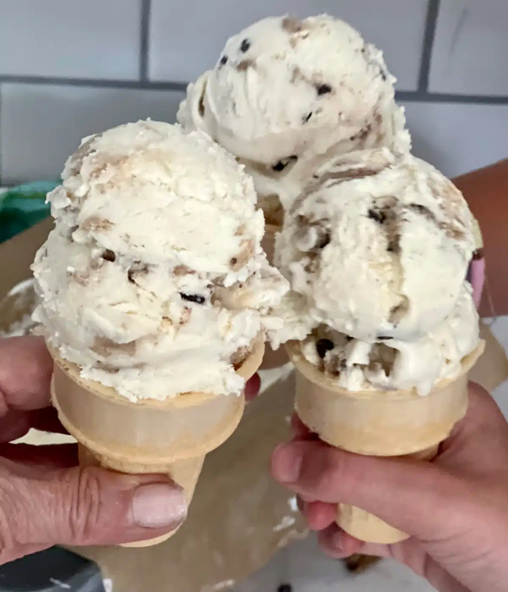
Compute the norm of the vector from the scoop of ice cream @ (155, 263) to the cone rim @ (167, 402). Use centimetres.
4.0
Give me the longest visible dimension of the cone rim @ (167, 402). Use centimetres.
5.7
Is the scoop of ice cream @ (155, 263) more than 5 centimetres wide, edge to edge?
yes
